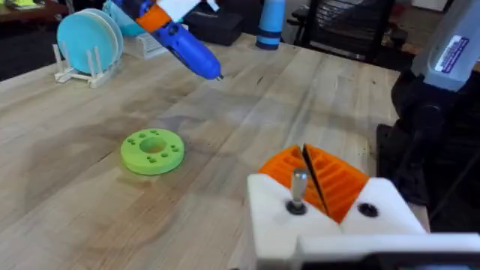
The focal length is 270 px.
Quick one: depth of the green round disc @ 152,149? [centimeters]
approx. 41.3 centimeters
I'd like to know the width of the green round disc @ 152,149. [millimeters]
approx. 86 millimeters
